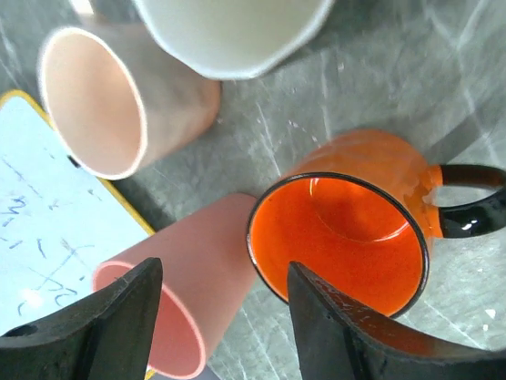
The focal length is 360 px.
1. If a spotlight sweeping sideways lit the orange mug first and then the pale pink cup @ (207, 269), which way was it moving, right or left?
left
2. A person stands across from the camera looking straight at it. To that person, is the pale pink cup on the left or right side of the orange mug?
right
